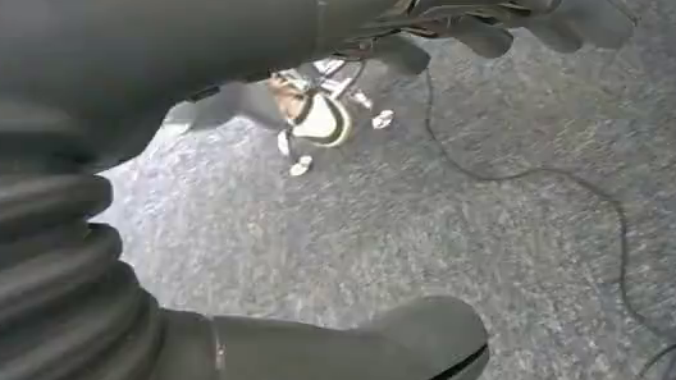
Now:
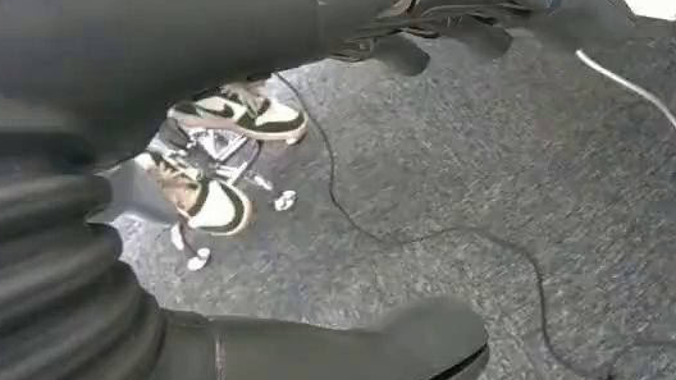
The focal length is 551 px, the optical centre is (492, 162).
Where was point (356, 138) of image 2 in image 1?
[456, 65]
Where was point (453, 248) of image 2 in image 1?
[539, 187]
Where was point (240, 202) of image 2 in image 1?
[341, 117]
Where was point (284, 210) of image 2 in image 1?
[381, 129]
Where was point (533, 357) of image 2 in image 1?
[606, 306]
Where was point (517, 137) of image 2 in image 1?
[620, 80]
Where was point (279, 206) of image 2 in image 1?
[377, 124]
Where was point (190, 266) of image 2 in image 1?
[292, 171]
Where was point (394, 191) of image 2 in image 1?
[488, 122]
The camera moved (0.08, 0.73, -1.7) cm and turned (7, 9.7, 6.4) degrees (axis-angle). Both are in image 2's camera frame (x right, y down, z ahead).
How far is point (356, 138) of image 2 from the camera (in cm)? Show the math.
Match in image 1: (456, 65)
Lens distortion: small
With the camera's turn undone = (456, 65) rotated by (-7, -9.7, -6.4) degrees = (354, 142)
Parallax in y = 142 - 138 = 4 px, too small to triangulate
Estimated depth ≈ 121.8 cm
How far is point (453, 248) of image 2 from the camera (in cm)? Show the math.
Match in image 1: (539, 187)
Lens distortion: small
With the camera's turn undone = (539, 187) rotated by (-7, -9.7, -6.4) degrees = (452, 255)
Parallax in y = 255 - 248 = 7 px, too small to triangulate
Estimated depth ≈ 90.1 cm
